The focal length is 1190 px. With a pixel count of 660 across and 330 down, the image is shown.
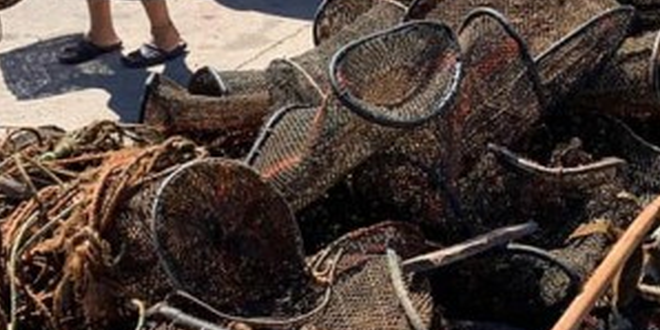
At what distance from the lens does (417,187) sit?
3634 mm

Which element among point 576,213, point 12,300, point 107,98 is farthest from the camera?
point 107,98

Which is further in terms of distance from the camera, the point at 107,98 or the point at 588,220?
the point at 107,98

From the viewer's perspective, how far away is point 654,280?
11.9 feet

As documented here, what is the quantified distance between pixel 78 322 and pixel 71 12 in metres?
4.66

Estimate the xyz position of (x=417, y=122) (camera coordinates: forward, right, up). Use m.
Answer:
(3.34, 0.24, 0.12)

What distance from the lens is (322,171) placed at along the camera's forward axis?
3525 mm

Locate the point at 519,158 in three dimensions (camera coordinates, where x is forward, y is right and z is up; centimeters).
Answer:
(371, 59, 2)

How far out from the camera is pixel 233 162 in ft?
10.6

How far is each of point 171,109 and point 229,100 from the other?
0.63 feet

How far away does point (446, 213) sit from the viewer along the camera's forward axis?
3612 mm

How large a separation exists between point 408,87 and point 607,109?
879 mm

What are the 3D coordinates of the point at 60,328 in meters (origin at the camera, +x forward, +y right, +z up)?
(3.23, -0.70, -0.43)

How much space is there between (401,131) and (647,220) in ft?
2.69

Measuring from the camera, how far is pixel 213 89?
174 inches

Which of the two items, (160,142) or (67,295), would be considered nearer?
(67,295)

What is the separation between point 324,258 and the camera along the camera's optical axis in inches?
133

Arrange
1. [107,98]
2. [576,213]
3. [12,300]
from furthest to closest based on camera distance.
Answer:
[107,98], [576,213], [12,300]

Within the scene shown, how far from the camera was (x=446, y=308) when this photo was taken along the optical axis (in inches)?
142

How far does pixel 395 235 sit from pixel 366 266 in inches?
8.0

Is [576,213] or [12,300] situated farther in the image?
[576,213]

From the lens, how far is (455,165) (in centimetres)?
364

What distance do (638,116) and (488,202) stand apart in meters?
0.83
